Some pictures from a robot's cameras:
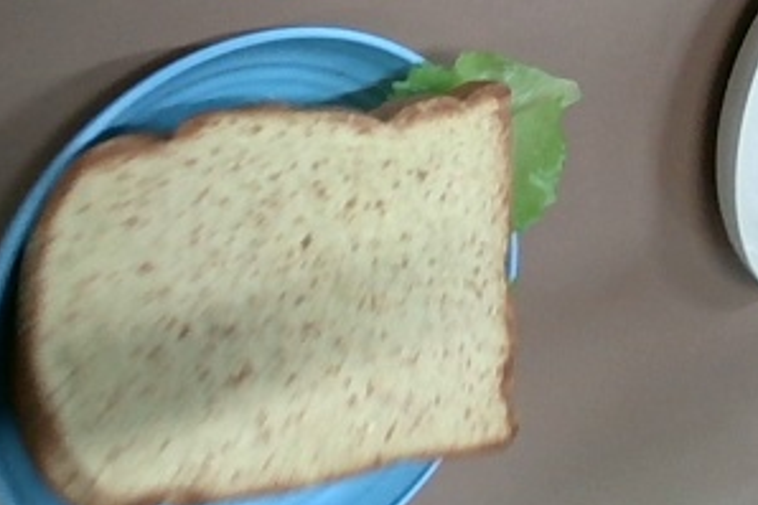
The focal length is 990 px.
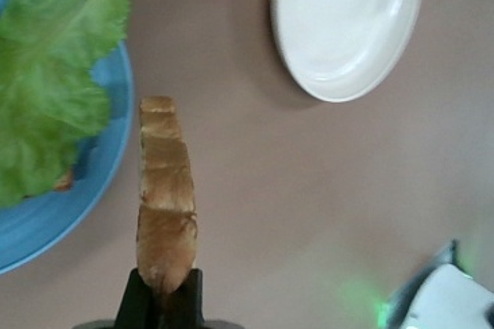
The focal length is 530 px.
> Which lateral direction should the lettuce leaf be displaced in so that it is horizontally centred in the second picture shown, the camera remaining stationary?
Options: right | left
right
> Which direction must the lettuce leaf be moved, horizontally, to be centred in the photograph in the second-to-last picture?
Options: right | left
left
